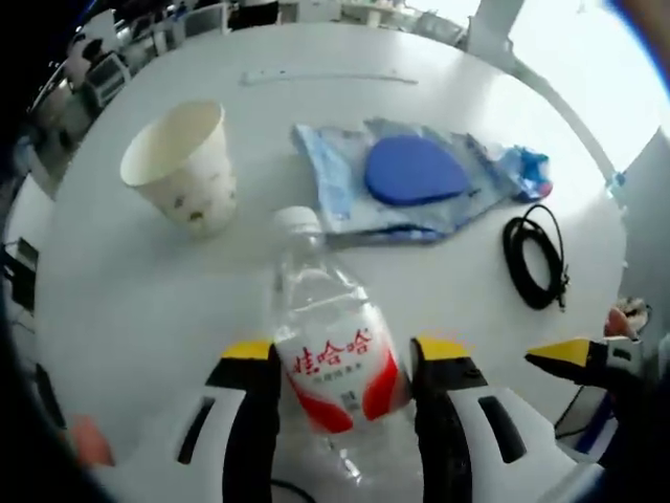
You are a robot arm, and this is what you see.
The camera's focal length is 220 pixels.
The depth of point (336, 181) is 15.9 centimeters.
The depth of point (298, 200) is 16.9 centimeters.
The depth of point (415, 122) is 23.9 centimeters.
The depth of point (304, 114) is 21.6 centimeters.
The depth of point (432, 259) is 16.5 centimeters.
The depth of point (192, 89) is 23.4 centimeters.
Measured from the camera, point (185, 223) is 11.7 centimeters away.
